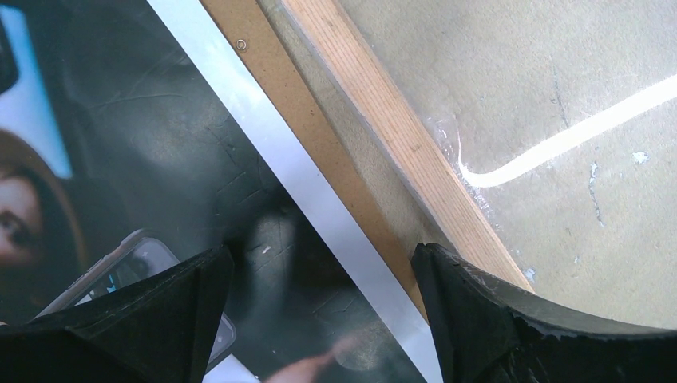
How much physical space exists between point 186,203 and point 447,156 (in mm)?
115

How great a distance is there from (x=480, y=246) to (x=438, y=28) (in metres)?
0.095

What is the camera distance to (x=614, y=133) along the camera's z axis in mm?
150

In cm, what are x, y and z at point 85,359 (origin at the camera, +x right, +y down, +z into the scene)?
(-4.9, 3.1, 6.4)

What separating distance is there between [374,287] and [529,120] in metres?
0.101

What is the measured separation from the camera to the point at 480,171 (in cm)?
15.1

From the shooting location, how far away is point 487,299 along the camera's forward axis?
0.087 m

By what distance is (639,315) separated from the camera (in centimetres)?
16.5

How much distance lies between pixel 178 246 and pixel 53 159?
0.062 m

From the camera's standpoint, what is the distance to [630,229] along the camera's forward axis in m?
0.157

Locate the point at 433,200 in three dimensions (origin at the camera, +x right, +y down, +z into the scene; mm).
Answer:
(39, 2, 149)

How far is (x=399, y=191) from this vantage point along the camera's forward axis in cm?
15.2

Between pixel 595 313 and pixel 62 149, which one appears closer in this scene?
pixel 62 149

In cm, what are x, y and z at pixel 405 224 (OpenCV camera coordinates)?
(2.8, 1.3, 15.4)

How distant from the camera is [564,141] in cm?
15.0

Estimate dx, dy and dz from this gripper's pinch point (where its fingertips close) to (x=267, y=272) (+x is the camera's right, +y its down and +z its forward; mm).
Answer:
(-26, 10, 5)

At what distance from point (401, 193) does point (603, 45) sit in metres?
0.105

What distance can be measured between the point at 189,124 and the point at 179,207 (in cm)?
3.5

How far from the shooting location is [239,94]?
139 mm

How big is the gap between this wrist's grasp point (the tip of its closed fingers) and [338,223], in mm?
14

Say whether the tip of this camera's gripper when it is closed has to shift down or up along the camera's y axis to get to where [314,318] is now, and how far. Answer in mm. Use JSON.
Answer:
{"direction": "down", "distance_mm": 32}

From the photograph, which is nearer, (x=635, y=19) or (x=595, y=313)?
(x=635, y=19)

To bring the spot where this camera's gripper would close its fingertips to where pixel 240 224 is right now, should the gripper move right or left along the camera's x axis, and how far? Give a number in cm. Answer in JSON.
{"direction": "left", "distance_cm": 3.7}

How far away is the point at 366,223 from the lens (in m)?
0.151
